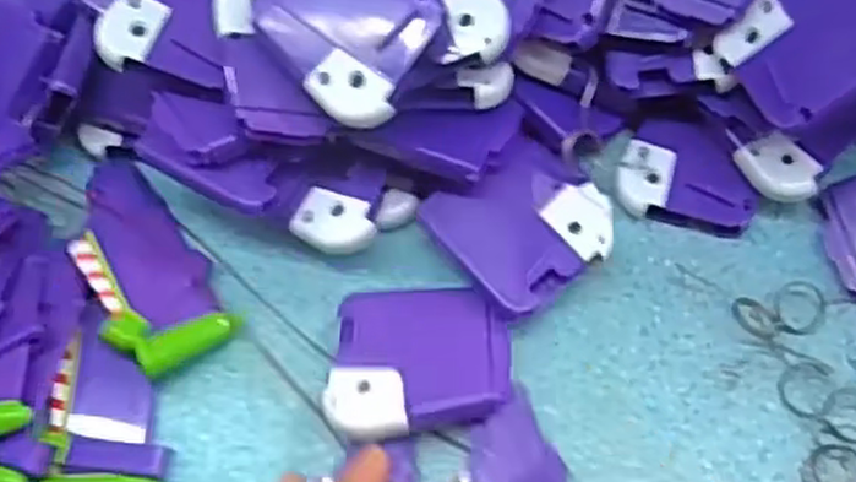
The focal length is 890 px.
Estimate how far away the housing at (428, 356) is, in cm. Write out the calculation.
Endpoints: (322, 391), (513, 390)
Actual size ≈ 6.6 cm
Size in pixels = √((513 - 322)² + (391 - 390)²) = 191 px
Depth = focal length · actual size / size in pixels = 890 · 6.6 / 191 = 30.8 cm
